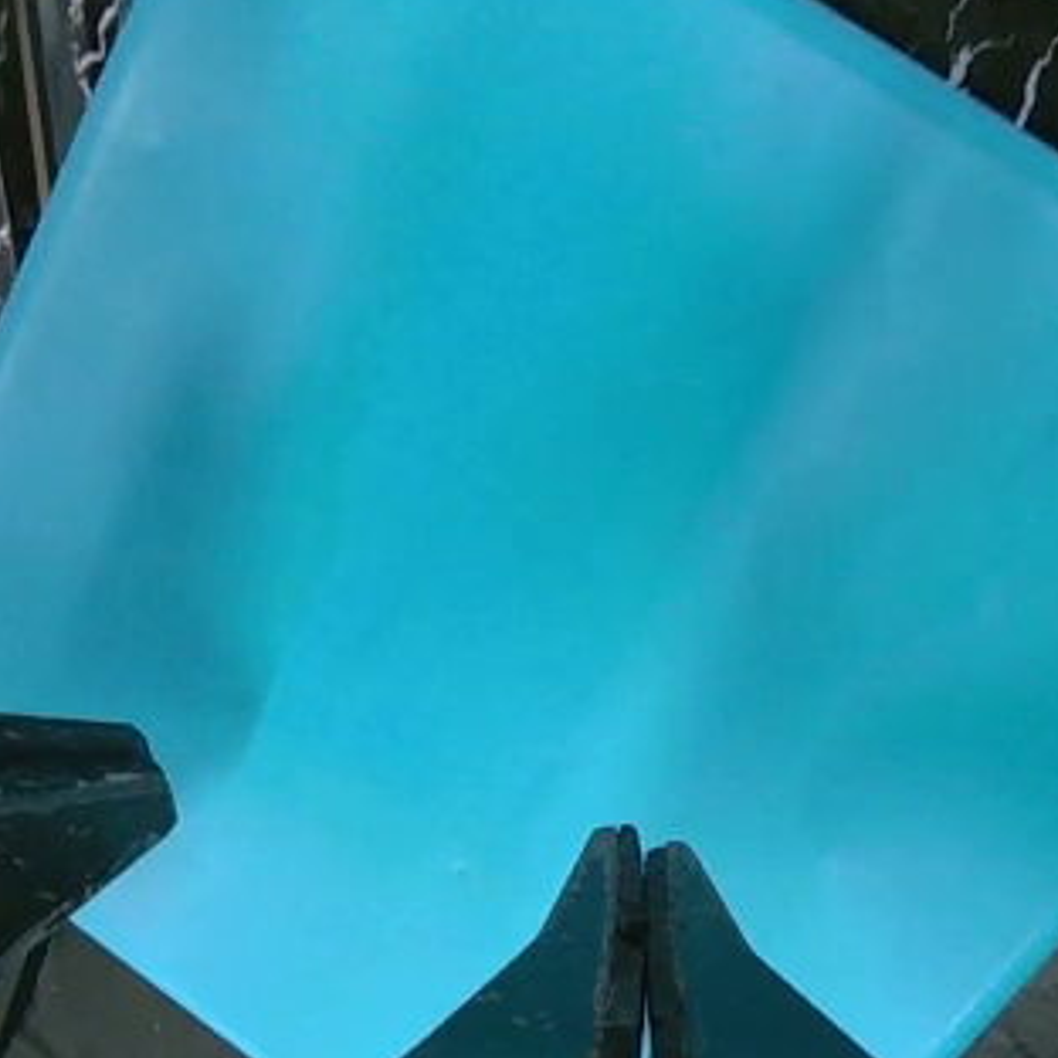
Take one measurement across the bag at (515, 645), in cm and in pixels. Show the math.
Real size ~ 17.9 cm
Edge pixels: (254, 1057), (893, 53)
Size in the image = sqrt((893 - 254)**2 + (1057 - 53)**2) = 1190 px
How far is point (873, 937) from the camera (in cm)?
18.7
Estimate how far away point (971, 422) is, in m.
0.17
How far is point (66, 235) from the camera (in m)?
0.20
